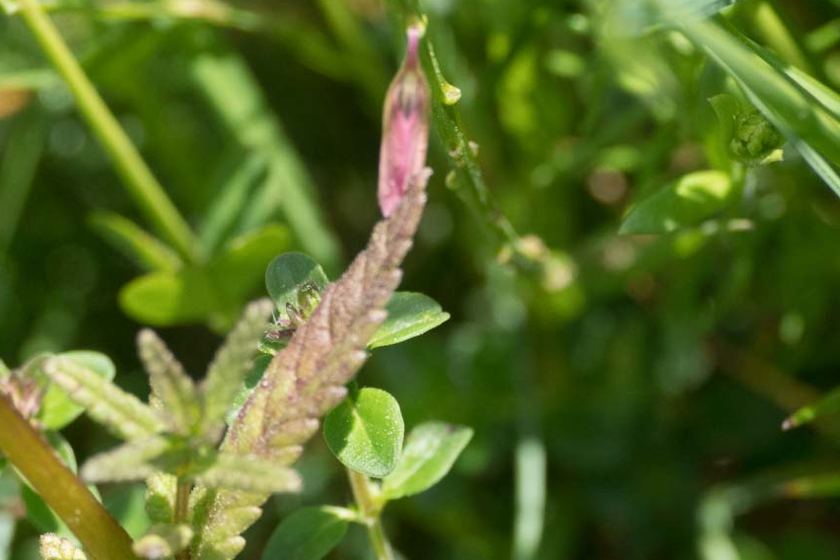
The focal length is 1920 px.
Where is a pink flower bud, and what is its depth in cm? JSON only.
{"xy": [404, 127], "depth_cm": 11.0}
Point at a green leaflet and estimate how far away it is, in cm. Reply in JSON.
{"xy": [300, 393], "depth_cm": 10.2}
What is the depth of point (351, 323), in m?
0.101
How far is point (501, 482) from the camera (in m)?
0.174
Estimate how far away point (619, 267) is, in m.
0.158
